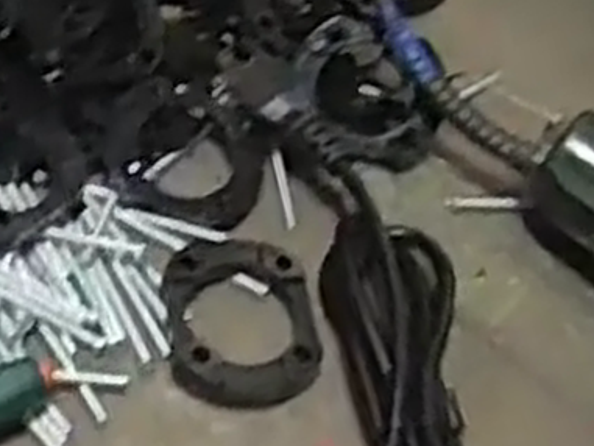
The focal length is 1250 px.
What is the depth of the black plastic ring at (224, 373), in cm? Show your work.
Edge pixels: (241, 239), (241, 410)
True size ~ 5.7 cm
Size in pixels = 410 - 239 = 171 px
Distance = focal length * true size / size in pixels = 1250 * 5.7 / 171 = 41.7 cm
